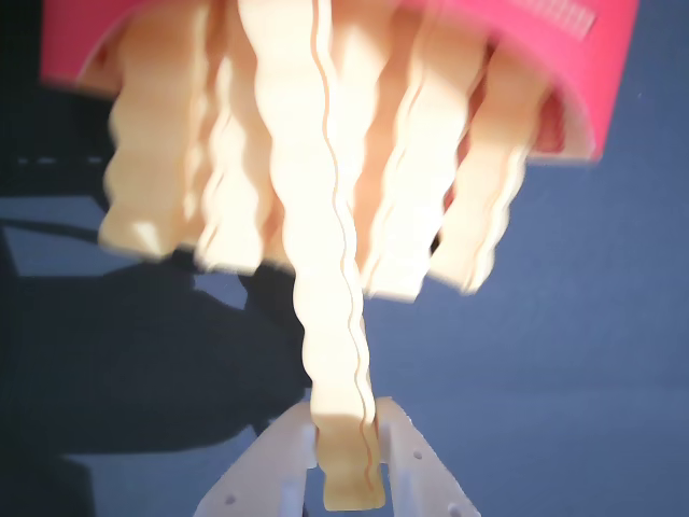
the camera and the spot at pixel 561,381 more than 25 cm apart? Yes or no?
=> No.
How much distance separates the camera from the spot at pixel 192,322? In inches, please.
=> 6.1 in.
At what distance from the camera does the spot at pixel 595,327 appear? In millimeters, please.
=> 161 mm.
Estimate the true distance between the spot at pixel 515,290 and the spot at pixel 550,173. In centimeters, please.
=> 3.3 cm.
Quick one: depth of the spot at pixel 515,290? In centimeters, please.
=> 15.7 cm.
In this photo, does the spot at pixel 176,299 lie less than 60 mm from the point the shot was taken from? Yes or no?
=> No.
